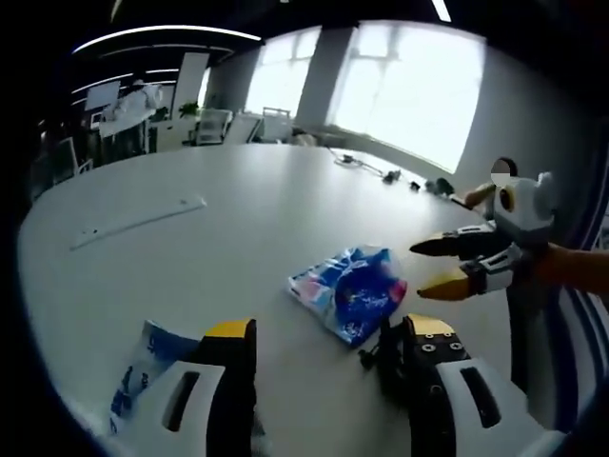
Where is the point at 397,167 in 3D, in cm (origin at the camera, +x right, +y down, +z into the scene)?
(57.7, -51.6, 141.9)

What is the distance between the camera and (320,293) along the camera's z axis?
0.618ft

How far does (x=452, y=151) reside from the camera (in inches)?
62.49

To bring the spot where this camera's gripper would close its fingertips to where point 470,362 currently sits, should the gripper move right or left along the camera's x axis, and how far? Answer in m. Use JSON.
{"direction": "right", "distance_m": 0.061}

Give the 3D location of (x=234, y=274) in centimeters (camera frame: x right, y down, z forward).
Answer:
(-10.3, 4.8, 21.7)

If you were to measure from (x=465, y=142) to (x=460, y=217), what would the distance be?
4.418 ft

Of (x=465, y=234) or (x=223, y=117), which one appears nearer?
(x=465, y=234)

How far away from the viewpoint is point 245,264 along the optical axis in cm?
23.6

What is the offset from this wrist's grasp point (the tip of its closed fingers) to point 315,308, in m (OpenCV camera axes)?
(-0.005, 0.025, 0.068)

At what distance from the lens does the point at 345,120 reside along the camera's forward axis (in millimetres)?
2249

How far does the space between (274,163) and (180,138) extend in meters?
2.642

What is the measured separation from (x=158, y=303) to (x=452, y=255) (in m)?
0.344

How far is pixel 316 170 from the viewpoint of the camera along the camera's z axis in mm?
691

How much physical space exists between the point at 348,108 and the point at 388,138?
2.243ft

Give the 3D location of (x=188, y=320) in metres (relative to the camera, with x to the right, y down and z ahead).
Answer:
(-0.128, 0.083, 0.148)

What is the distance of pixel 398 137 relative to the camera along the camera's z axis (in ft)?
6.311

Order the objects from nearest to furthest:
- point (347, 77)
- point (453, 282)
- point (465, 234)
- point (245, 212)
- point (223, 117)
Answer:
point (453, 282), point (465, 234), point (245, 212), point (347, 77), point (223, 117)

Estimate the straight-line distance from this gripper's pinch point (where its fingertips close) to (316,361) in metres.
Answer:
0.070

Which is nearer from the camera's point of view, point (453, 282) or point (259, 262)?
point (453, 282)

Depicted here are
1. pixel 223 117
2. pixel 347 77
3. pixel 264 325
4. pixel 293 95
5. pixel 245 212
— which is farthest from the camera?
pixel 293 95

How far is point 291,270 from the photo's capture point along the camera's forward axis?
247 millimetres

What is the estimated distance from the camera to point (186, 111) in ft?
7.201

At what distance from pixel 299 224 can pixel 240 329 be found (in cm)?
26.9

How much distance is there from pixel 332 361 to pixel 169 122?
317.2 centimetres

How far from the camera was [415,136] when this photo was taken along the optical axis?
5.885ft

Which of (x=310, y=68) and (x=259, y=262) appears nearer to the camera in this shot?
(x=259, y=262)

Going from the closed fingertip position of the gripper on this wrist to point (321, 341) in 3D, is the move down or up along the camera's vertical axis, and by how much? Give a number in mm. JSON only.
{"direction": "down", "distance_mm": 53}
